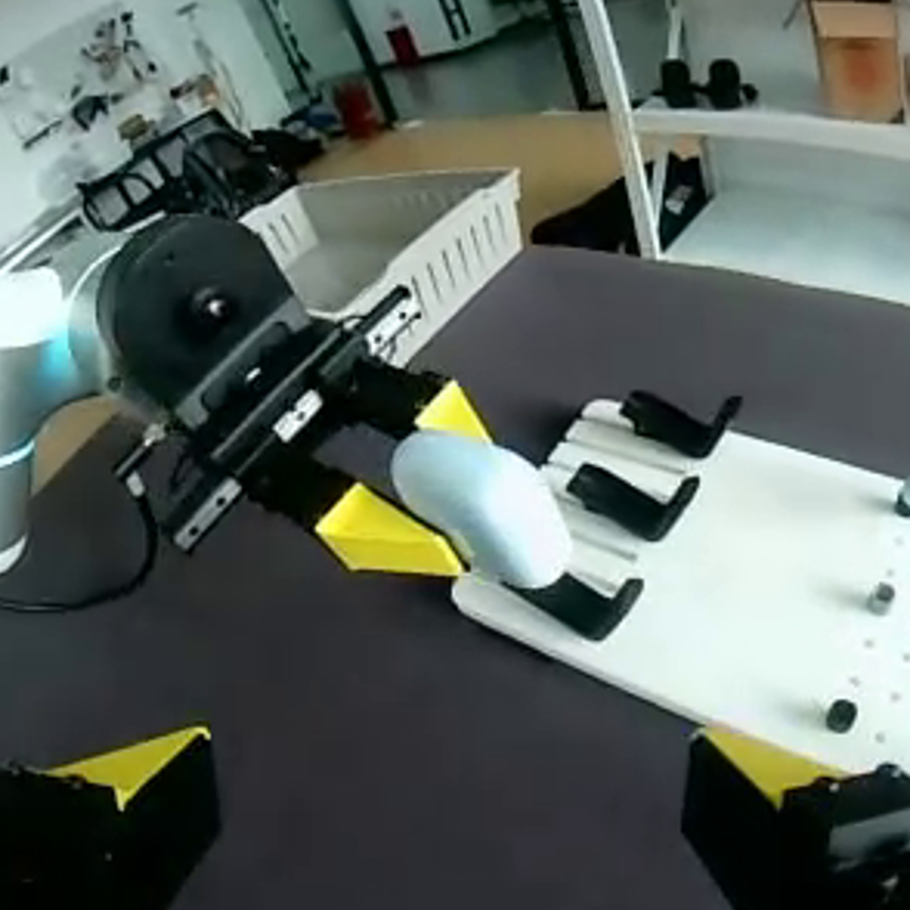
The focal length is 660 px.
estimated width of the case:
28 millimetres.
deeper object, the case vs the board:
The board.
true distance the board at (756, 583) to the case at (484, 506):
179 millimetres.
